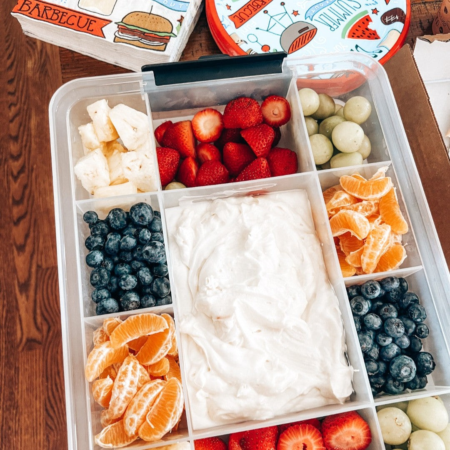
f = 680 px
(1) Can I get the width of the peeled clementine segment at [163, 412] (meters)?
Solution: roughly 0.019 m
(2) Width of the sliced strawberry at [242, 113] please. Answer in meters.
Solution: Best guess: 0.025 m.
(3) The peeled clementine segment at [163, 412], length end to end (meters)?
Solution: About 0.043 m, I think.
